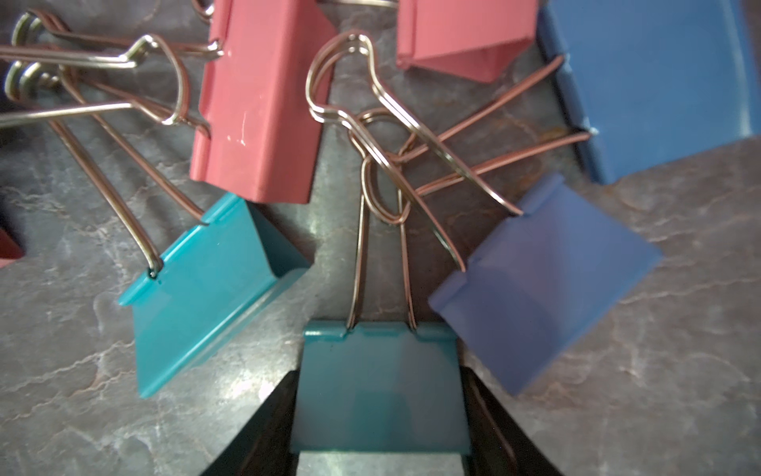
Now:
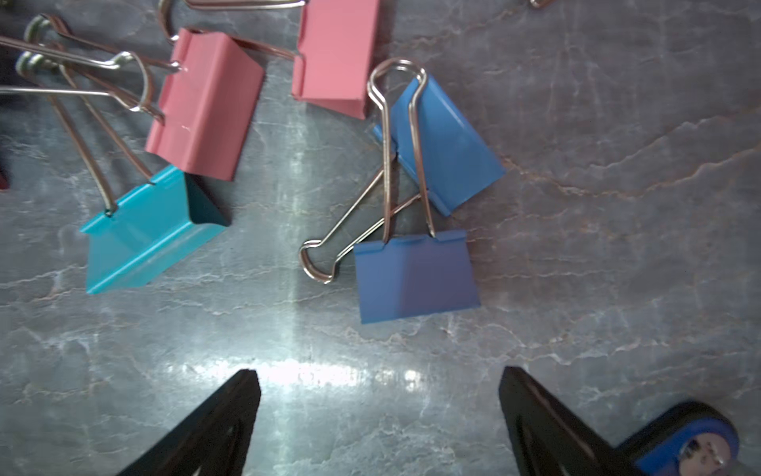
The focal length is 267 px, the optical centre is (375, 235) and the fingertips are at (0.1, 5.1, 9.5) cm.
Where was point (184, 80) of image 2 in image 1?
[229, 68]
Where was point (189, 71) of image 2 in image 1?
[233, 55]
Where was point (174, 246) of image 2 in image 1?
[251, 311]
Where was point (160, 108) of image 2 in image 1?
[202, 116]
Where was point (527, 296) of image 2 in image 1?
[752, 308]
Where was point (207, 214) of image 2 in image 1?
[286, 257]
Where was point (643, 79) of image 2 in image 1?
out of view
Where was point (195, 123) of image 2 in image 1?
[264, 130]
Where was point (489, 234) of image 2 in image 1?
[689, 225]
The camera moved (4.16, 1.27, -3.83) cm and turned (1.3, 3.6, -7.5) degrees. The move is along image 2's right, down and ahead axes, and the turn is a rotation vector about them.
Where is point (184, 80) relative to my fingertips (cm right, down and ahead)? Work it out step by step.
In image 1: (229, 68)
Lens distortion: small
Corrected for the turn = (229, 68) rotated by (-1.3, -3.6, 7.5) degrees = (232, 52)
Disparity in x = 232 − 184 = 48 px
Pixels from centre = 232 − 375 = -143 px
Depth = (focal length × move right − pixels from centre × move ahead) ÷ disparity = (267 × 4.16 − (-143) × (-3.83)) ÷ 48 = (1110.72 − 547.69) ÷ 48 = 563.03 ÷ 48 = 11.7 cm
Right of the camera ≈ -8.4 cm
Down from the camera ≈ -6.3 cm
From the fingertips = (right, down, depth) − fingertips = (-8.4, -6.3, 11.7) − (0.1, 5.1, 9.5) = (-8.5, -11.4, 2.2) cm
Between the fingers? no
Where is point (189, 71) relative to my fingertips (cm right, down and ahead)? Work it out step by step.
In image 1: (233, 55)
Lens distortion: small
Corrected for the turn = (233, 55) rotated by (-1.3, -3.6, 7.5) degrees = (238, 40)
Disparity in x = 238 − 189 = 49 px
Pixels from centre = 238 − 375 = -137 px
Depth = (focal length × move right − pixels from centre × move ahead) ÷ disparity = (267 × 4.16 − (-137) × (-3.83)) ÷ 49 = (1110.72 − 524.71) ÷ 49 = 586.01 ÷ 49 = 12.0 cm
Right of the camera ≈ -8.4 cm
Down from the camera ≈ -6.9 cm
From the fingertips = (right, down, depth) − fingertips = (-8.4, -6.9, 12.0) − (0.1, 5.1, 9.5) = (-8.5, -12.0, 2.5) cm
Between the fingers? no
